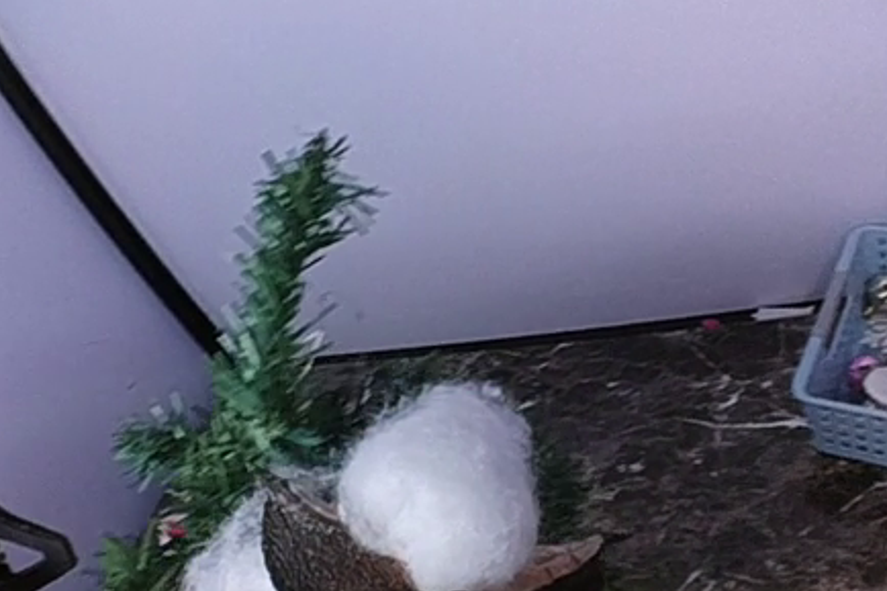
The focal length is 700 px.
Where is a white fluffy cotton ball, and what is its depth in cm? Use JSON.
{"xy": [438, 481], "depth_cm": 9.0}
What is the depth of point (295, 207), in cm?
21.4
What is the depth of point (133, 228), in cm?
95.8
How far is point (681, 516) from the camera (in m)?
0.54
